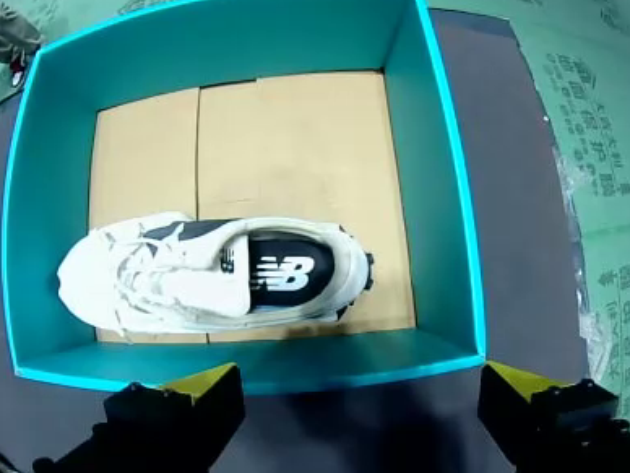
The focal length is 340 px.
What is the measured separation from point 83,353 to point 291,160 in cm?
28.6

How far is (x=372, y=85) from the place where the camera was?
1.172 ft

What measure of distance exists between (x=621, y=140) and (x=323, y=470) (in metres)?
1.911

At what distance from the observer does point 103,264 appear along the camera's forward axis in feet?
0.801

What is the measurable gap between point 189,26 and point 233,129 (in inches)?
4.89

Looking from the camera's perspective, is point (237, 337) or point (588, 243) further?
point (588, 243)

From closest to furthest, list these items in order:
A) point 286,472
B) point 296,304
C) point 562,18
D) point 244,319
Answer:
point 244,319 < point 296,304 < point 286,472 < point 562,18

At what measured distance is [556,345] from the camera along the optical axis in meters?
0.327

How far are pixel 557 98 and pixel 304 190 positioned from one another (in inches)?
59.90

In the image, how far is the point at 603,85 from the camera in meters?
1.225

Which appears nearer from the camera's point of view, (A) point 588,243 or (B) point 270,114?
(B) point 270,114

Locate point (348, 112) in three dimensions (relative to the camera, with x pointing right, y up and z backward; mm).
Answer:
(33, 133, -354)

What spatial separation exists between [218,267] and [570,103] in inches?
67.15

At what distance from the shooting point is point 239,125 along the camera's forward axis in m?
0.351

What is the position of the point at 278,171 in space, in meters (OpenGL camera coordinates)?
(-0.038, 0.066, -0.346)

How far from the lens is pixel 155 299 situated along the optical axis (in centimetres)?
23.4

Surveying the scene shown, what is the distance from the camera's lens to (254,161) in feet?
1.139

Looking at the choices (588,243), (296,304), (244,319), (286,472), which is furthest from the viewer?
(588,243)

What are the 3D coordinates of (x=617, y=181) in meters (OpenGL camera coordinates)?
(1.415, 0.281, -1.148)

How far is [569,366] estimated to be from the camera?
1.057ft

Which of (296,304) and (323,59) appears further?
(323,59)

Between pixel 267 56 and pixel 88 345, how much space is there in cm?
35.2

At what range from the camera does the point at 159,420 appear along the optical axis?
0.220 ft
